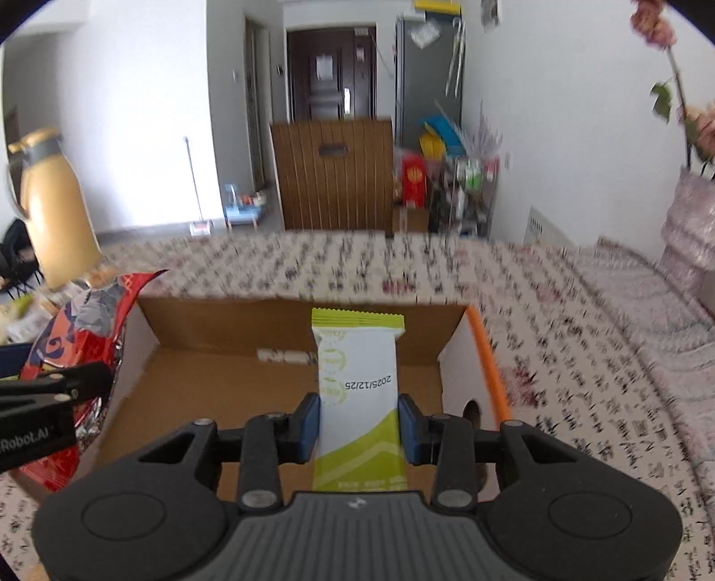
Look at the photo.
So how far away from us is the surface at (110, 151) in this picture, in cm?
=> 207.2
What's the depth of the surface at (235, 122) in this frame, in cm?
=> 245.9
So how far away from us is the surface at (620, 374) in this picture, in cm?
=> 27.9
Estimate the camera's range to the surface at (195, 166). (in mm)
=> 2249
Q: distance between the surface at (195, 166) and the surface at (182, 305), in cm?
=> 260.6
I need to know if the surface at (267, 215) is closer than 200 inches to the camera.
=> Yes
